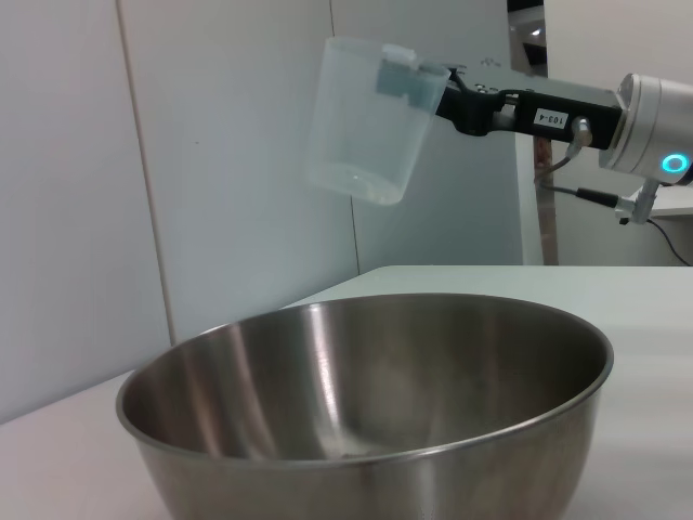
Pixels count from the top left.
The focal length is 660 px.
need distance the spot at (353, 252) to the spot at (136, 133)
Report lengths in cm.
It's about 41.0cm.

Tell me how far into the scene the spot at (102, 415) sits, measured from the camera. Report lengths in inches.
Approximately 20.7in.

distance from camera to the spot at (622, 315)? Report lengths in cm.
It's about 64.1cm away.

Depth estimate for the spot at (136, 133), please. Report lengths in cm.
65.3cm.

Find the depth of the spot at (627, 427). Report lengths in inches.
I'd estimate 16.0in.

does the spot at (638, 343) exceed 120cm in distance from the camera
nope

